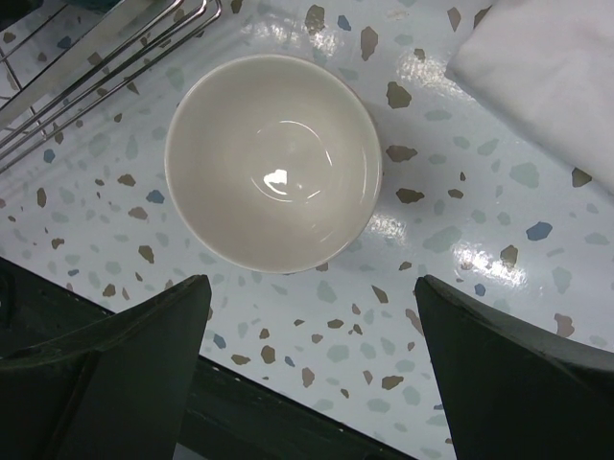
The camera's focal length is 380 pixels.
I'm curious how wide the small white bowl at (x=273, y=155) is. (Unit: cm) Answer: Approx. 11.5 cm.
If I drew a straight line from the dish rack at (x=163, y=29) to the small white bowl at (x=273, y=155), how long would it be (cm)? Answer: Approx. 14.5 cm.
